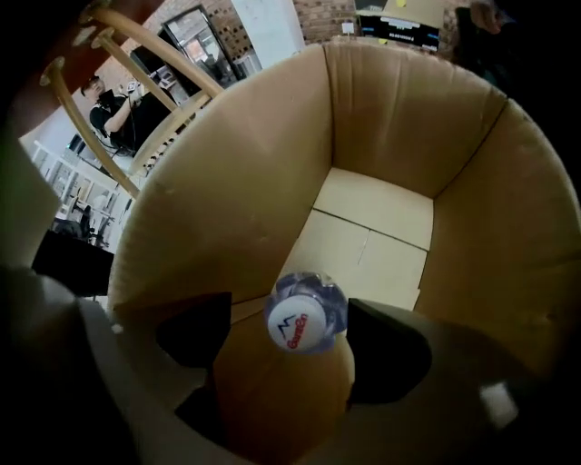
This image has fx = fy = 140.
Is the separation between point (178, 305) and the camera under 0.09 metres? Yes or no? yes
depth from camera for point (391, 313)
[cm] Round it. 5 centimetres
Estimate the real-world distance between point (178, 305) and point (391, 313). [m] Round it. 0.09 metres
